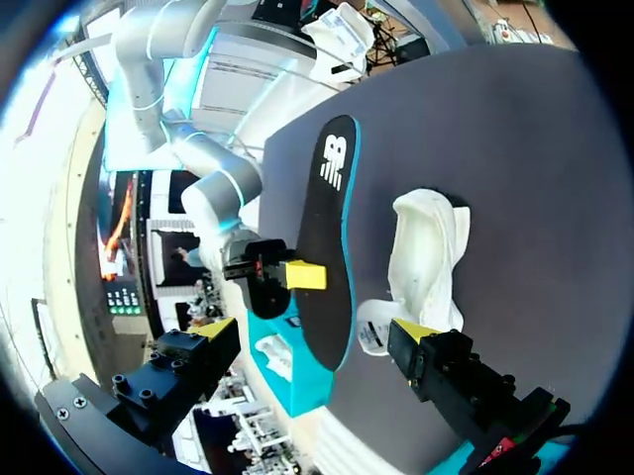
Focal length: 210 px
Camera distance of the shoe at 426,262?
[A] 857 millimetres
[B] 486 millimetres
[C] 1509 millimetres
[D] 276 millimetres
[D] 276 millimetres

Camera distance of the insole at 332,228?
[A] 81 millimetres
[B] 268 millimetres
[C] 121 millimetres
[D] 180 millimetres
[D] 180 millimetres

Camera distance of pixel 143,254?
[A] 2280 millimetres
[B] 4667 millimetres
[B] 4667 millimetres

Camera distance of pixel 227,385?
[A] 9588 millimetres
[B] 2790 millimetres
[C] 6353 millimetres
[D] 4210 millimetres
[D] 4210 millimetres

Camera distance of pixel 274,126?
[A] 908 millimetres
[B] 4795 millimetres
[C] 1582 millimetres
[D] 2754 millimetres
[D] 2754 millimetres

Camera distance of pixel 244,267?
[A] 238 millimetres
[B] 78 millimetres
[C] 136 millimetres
[A] 238 millimetres

